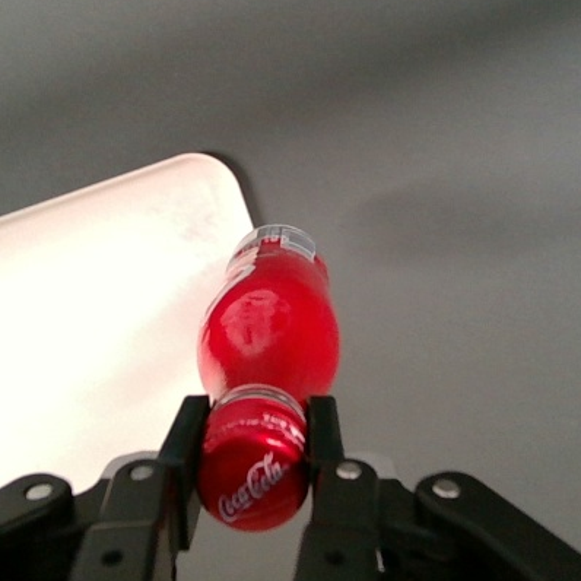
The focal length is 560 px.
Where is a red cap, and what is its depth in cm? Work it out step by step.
Location: (253, 482)
Edges: (252, 384), (252, 530)
Apparent size = 530 - 384 = 146 px
True size: about 3.3 cm
Distance = focal length * true size / apparent size = 560 * 3.3 / 146 = 12.7 cm
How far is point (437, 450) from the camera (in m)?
0.46
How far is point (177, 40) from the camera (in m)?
0.41
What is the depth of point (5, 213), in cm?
43.6
